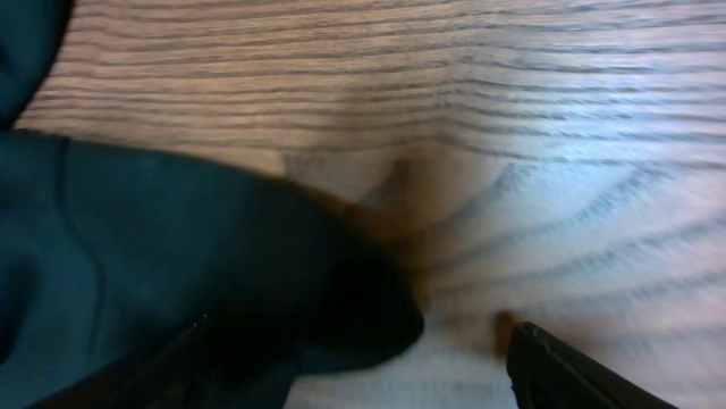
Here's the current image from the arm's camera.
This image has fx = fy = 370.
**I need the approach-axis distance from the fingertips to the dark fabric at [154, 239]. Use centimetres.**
Looks like 2.9 cm.

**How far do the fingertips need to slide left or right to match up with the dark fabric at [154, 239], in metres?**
I'd say 0.066 m left.

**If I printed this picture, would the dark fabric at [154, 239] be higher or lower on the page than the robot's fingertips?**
The dark fabric at [154, 239] is higher in the picture.

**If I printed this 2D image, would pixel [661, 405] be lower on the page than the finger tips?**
Yes.

